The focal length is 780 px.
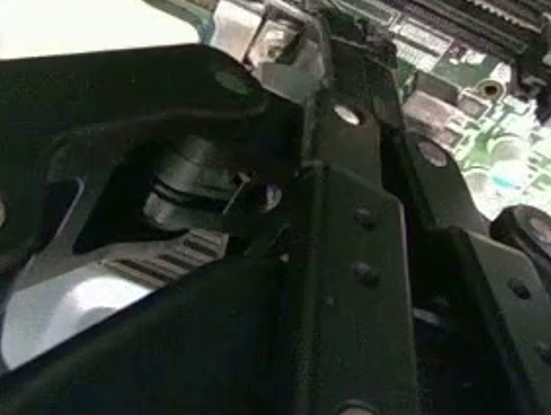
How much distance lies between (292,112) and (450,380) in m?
0.049

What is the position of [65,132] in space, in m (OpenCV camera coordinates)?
(-0.023, -0.008, 0.084)

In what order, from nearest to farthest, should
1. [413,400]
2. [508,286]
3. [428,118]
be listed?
[413,400] → [508,286] → [428,118]

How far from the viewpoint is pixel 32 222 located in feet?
0.239

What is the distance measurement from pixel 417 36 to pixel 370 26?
0.033 ft

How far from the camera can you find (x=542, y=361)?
0.083m

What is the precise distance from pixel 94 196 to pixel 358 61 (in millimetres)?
61

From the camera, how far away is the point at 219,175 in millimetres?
107

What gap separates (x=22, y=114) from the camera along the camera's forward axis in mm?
83

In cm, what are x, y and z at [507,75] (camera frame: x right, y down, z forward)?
(4.8, -2.8, 15.9)

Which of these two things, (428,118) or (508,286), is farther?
(428,118)

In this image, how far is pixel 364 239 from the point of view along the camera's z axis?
0.088 metres

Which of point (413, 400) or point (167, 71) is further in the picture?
point (167, 71)

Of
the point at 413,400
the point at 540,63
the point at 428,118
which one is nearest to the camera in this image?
the point at 413,400

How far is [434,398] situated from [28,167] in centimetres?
4.7

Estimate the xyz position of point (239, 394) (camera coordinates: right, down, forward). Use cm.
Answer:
(-0.3, 1.6, 7.2)

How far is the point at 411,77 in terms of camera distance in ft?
0.536

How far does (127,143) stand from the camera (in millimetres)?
94

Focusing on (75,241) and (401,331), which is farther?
(75,241)

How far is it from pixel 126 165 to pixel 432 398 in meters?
0.049

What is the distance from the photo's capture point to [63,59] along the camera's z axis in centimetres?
9.3

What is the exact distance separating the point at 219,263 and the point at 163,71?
30mm

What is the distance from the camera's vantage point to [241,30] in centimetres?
15.7
